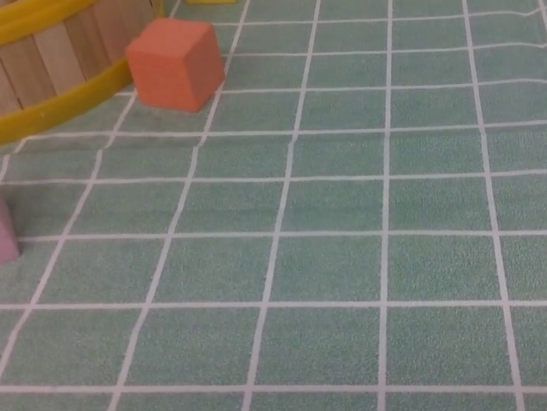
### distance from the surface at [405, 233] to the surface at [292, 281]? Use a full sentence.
The straight-line distance between the surface at [405, 233] and the surface at [292, 281] is 5.6 centimeters.

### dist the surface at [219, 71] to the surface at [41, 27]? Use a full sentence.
Measured in 3D, the distance from the surface at [219, 71] to the surface at [41, 27] is 9.9 centimeters.

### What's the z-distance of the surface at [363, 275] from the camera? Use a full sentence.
The range from the camera to the surface at [363, 275] is 30.7 centimeters.

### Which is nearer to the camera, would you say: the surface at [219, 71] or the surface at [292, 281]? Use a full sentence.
Weighing the surface at [219, 71] against the surface at [292, 281] for camera distance, the nearer is the surface at [292, 281].

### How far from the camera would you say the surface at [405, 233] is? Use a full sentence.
The scene depth at the surface at [405, 233] is 31.8 centimeters.

